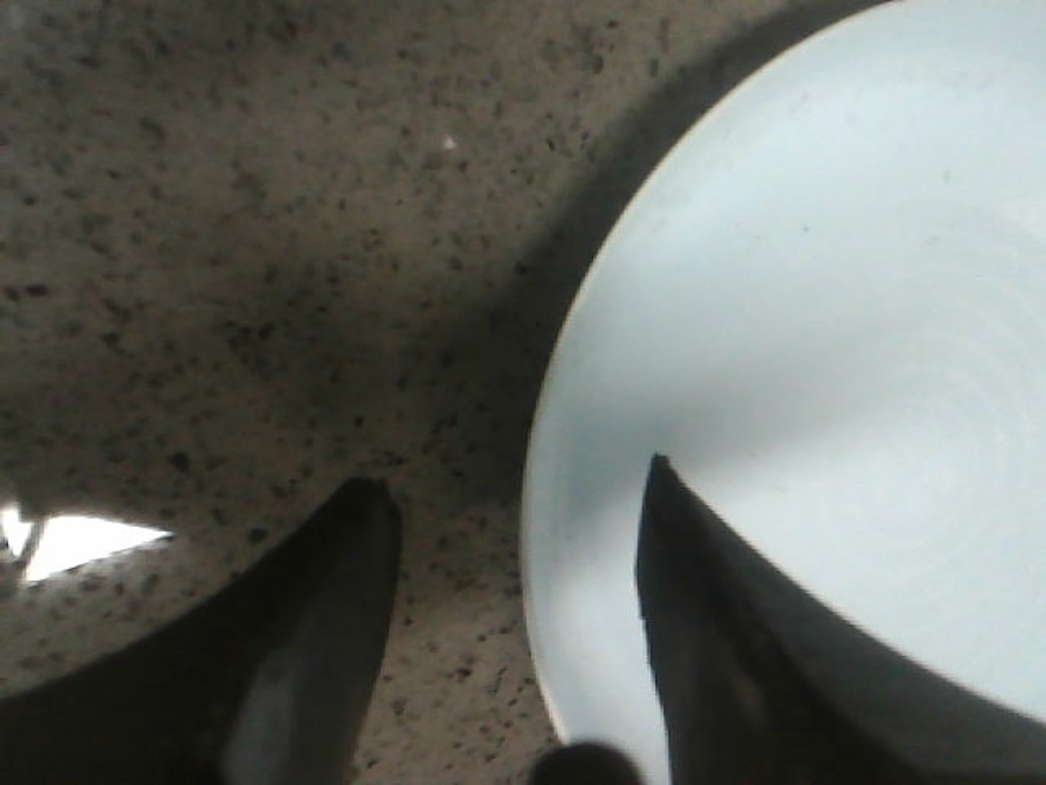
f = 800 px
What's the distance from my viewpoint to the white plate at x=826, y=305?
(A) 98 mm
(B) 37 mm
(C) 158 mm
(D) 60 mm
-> (C) 158 mm
